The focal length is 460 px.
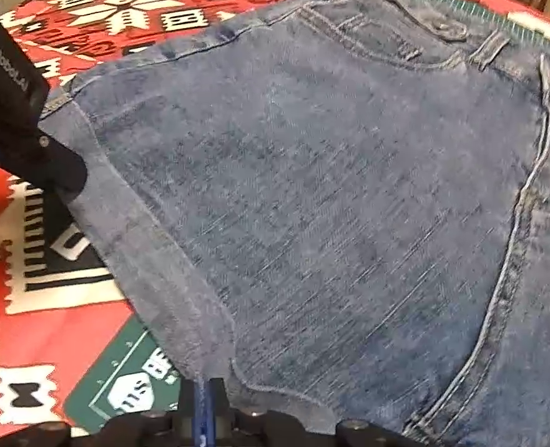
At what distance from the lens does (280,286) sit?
0.19 meters

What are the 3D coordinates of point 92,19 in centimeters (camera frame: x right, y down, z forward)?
(-14.5, -17.7, 34.3)

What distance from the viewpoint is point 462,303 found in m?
0.18

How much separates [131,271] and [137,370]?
0.04m

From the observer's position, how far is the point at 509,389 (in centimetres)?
15.9

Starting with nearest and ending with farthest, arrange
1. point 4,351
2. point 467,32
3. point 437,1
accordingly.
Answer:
1. point 4,351
2. point 467,32
3. point 437,1

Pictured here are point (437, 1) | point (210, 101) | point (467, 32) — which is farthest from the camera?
point (437, 1)

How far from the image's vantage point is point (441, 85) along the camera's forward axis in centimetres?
26.5

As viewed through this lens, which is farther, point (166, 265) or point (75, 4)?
point (75, 4)

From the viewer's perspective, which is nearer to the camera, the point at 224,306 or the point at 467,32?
the point at 224,306

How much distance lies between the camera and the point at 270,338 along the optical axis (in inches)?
6.89

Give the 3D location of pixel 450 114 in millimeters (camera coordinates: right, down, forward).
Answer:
(101, -63, 249)

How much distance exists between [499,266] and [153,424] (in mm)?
164

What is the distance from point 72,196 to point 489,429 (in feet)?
0.70

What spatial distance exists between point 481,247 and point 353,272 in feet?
0.20

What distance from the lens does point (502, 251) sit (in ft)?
0.64

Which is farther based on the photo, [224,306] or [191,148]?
[191,148]

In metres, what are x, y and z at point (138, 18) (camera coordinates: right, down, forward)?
(-0.103, -0.169, 0.339)

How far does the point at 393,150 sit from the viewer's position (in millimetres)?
229

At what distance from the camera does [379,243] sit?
200mm

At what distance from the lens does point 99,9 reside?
13.89 inches

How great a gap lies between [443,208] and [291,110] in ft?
0.32

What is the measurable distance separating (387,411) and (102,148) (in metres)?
0.19
